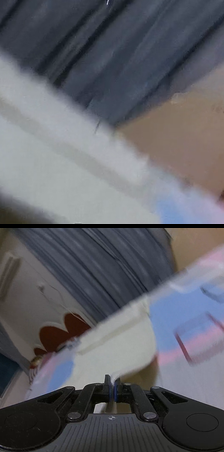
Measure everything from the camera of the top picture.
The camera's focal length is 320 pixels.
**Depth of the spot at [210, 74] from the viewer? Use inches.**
70.2

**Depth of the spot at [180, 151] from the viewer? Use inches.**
78.1

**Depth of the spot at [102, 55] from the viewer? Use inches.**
60.1

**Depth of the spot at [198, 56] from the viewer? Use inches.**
62.9

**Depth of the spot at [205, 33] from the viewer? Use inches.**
63.8

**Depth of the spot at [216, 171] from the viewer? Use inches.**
84.4

